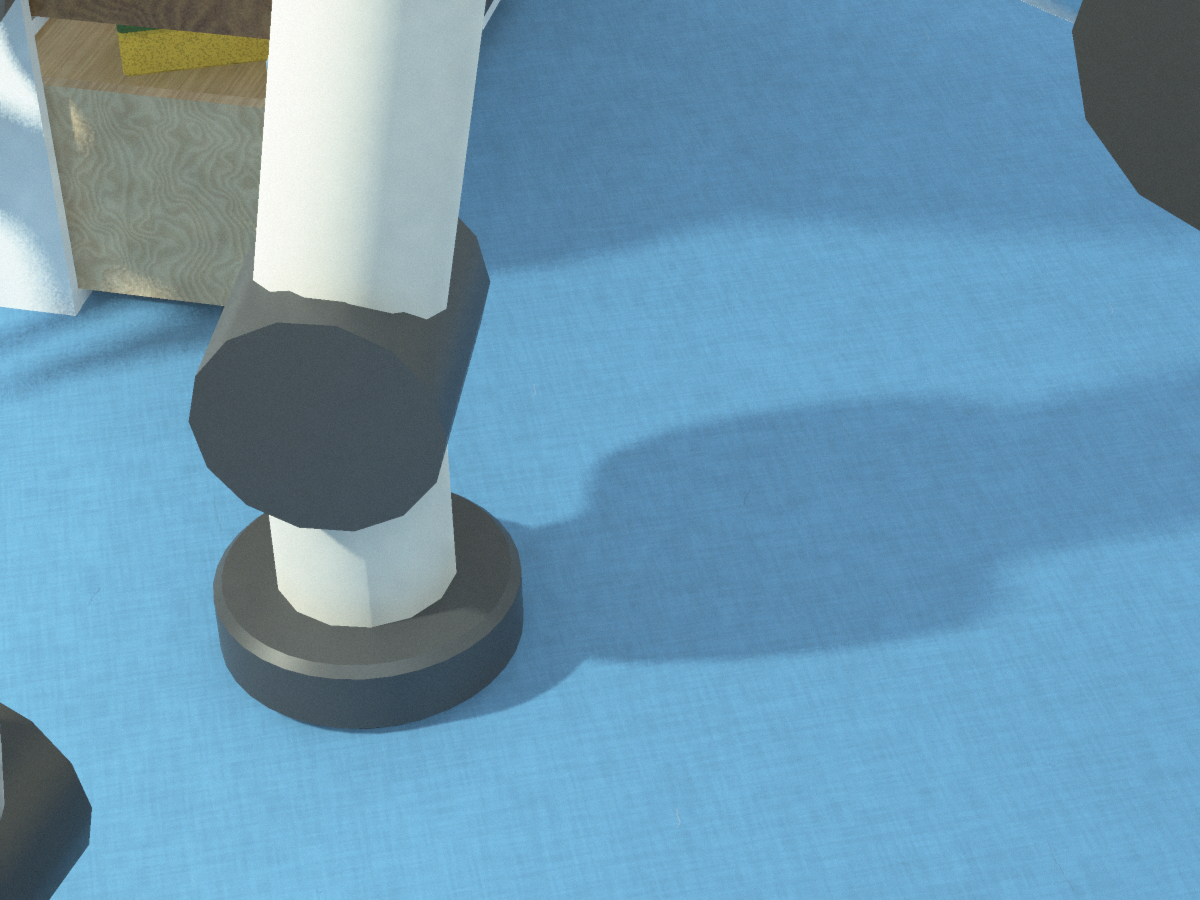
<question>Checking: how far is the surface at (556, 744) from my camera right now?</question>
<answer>102.7 centimetres</answer>
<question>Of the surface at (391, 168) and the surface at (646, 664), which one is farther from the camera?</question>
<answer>the surface at (646, 664)</answer>
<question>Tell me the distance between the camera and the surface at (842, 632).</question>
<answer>107.8 centimetres</answer>
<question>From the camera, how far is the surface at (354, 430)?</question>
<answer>95.1 centimetres</answer>
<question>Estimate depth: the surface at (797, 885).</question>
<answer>96.3 centimetres</answer>
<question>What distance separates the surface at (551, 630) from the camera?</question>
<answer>108.2 centimetres</answer>
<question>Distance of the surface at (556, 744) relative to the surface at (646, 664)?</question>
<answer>6.0 centimetres</answer>
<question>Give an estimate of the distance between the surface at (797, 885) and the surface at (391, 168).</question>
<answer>31.1 centimetres</answer>
